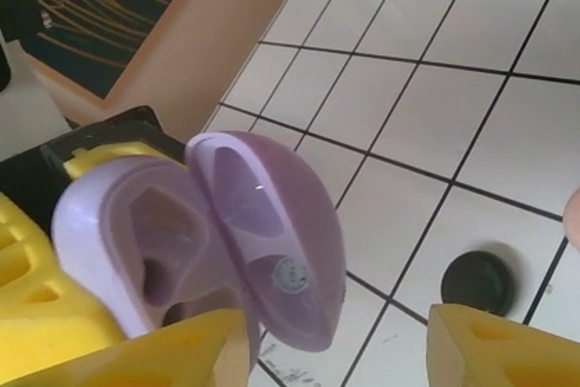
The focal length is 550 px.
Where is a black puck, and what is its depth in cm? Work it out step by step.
Position in the image: (479, 280)
Edge pixels: (445, 272), (515, 288)
Span in the image = √((515 - 445)² + (288 - 272)²) = 72 px
Actual span ≈ 4.5 cm
Depth = focal length × actual span / span in the image = 550 × 4.5 / 72 = 34.4 cm
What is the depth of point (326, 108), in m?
0.57
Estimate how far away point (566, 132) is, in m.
0.38
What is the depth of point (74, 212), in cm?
9.3
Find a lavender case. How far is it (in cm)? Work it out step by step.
Position in the image: (169, 242)
Edge pixels: (72, 276), (339, 227)
Span in the image = √((339 - 72)² + (276 - 227)²) = 271 px
Actual span ≈ 5.0 cm
Depth = focal length × actual span / span in the image = 550 × 5.0 / 271 = 10.1 cm
